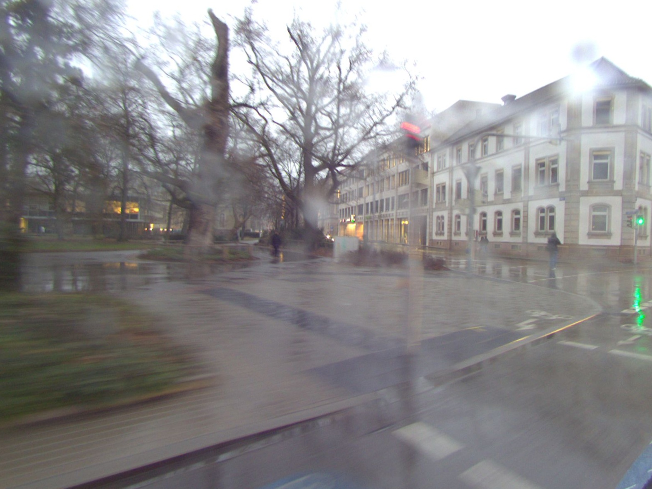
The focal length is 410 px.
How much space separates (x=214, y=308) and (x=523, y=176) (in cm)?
3431

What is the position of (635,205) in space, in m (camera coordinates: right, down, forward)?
(21.56, -2.62, 28.09)

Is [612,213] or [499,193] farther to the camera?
[499,193]

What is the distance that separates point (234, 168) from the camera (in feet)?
62.5

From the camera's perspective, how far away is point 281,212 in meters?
64.2

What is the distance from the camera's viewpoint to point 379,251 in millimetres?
21099

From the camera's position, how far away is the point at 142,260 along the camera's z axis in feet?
62.5

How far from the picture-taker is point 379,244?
21042 mm

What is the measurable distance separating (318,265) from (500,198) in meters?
26.9

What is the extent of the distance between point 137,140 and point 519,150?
31.3m

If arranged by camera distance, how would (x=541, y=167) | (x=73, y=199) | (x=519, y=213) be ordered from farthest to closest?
(x=73, y=199), (x=519, y=213), (x=541, y=167)

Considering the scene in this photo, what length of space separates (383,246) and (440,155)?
32.2 metres

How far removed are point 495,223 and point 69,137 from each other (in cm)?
3525

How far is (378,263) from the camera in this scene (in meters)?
18.6

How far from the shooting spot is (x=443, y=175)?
49519mm

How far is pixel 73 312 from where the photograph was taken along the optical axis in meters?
5.81

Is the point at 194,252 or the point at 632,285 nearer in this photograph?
the point at 194,252

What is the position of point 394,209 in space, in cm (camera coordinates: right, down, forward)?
(1103, -547, 6568)

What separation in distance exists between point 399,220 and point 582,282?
36128 millimetres

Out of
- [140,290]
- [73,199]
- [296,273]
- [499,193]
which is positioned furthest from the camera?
[73,199]

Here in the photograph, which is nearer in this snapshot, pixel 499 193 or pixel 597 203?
pixel 597 203

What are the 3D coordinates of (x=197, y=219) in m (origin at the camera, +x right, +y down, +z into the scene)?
(-7.20, -1.34, 23.12)

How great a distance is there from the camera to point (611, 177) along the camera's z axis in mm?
28833
